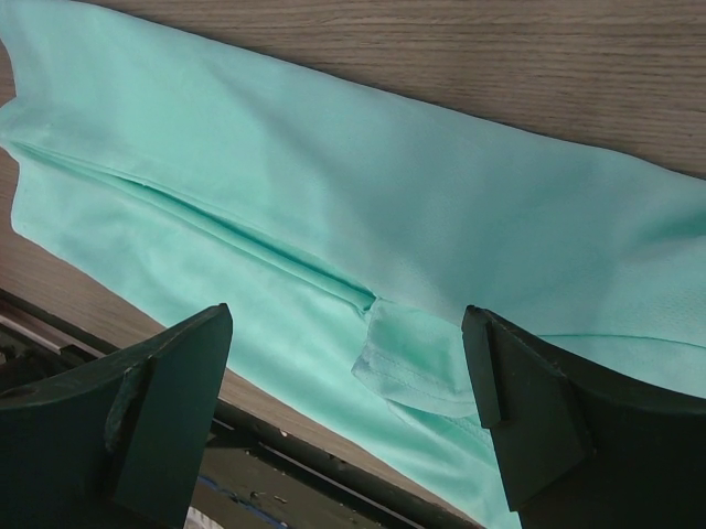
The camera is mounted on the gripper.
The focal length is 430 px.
- Is the spot at pixel (467, 456) less than 5 inches from the camera?
= nope
- Do you think the spot at pixel (290, 63) or the spot at pixel (252, 375) is closer to the camera?
= spot at pixel (290, 63)
- Between the spot at pixel (530, 116) and the spot at pixel (290, 63), how far is it, in inches? Leave out the unit.
= 5.2
- how far away is the spot at pixel (674, 325) from the camera in this shot
(Unit: inches) Leave out the unit.
= 7.1
- Estimate the camera's range to the spot at pixel (530, 116). (Unit: inches) Leave out the unit.
= 7.6
- Looking at this photo, what's the depth of the spot at pixel (17, 294), in inches? Leave out the unit.
= 19.0
